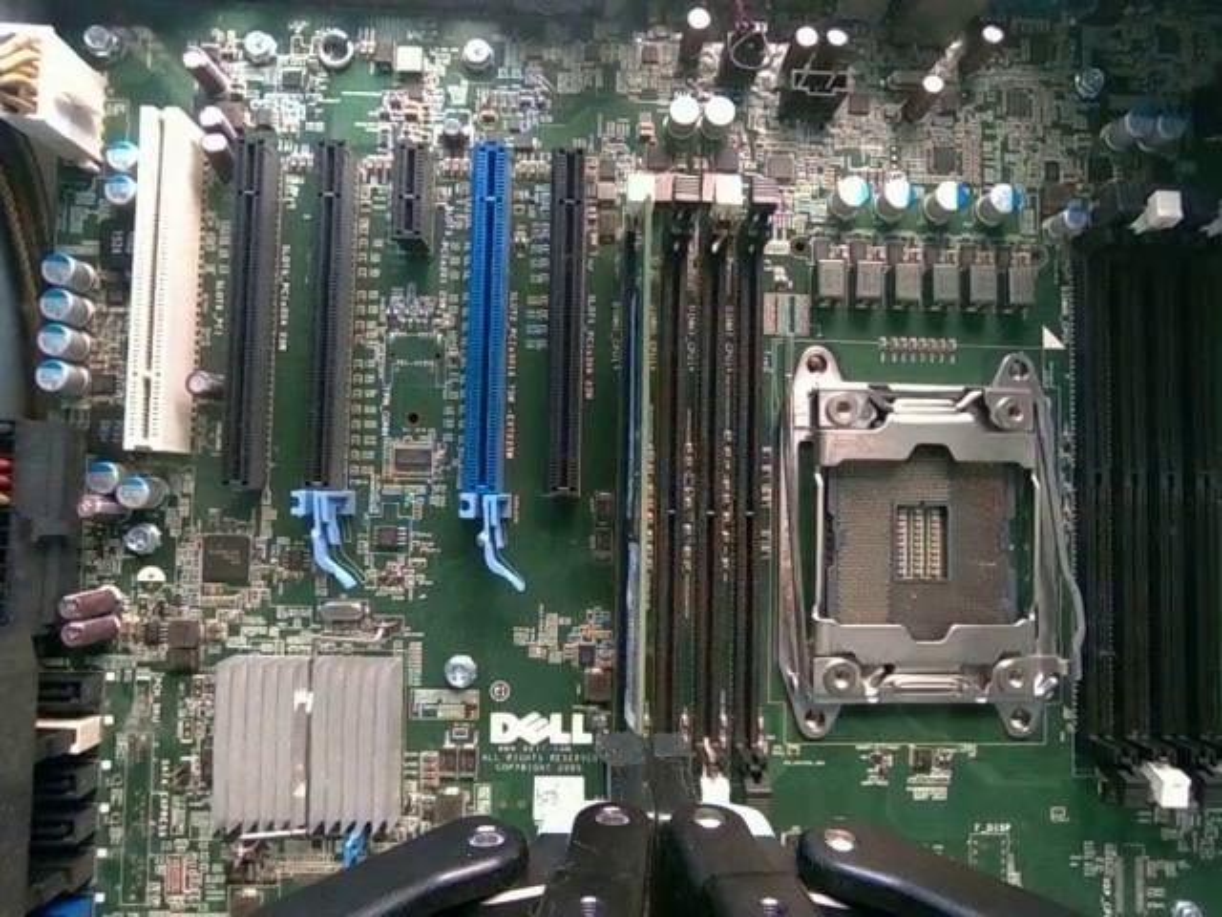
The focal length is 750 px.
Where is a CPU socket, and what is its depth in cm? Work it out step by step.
Position in the image: (919, 495)
Opposite edges: (923, 385), (926, 704)
Span in pixels = √((926 − 923)² + (704 − 385)²) = 319 px
True span ≈ 8.4 cm
Distance = focal length × true span / span in pixels = 750 × 8.4 / 319 = 19.7 cm
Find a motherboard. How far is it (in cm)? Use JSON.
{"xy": [548, 396], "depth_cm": 19.9}
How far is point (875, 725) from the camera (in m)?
0.200
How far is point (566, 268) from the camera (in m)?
0.197
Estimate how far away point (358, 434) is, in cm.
19.8
